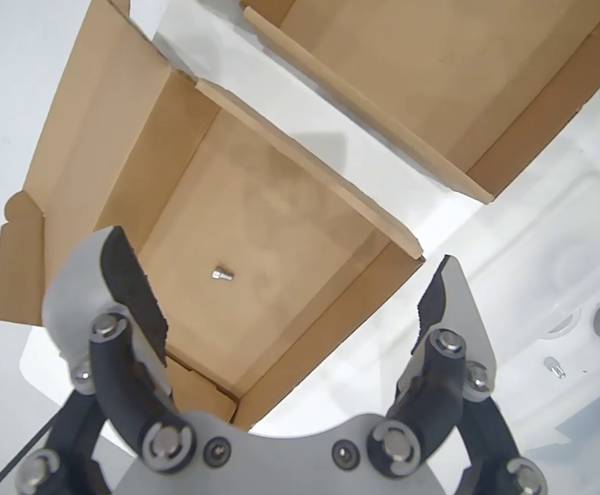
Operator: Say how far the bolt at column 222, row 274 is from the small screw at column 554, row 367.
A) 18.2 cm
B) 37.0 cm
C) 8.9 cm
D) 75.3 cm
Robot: B
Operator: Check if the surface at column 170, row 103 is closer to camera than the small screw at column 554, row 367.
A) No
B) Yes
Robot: B
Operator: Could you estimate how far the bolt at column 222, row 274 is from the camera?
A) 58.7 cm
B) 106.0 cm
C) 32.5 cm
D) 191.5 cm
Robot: C
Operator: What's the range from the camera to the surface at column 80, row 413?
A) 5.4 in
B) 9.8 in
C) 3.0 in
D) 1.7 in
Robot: C
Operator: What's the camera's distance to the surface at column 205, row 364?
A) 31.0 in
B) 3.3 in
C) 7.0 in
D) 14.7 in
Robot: D
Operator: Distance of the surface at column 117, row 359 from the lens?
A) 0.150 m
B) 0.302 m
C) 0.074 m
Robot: C
